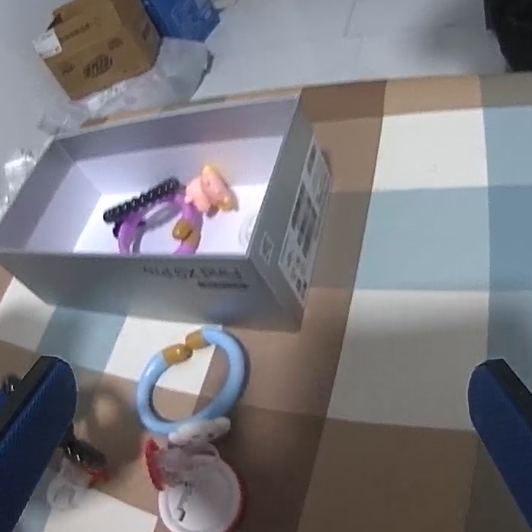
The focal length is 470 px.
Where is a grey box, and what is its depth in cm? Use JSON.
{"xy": [251, 268], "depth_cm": 17.4}
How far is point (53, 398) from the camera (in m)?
0.090
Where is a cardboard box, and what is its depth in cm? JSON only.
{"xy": [98, 40], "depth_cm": 102.8}
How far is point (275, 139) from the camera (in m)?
0.248
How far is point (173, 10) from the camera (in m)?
1.223
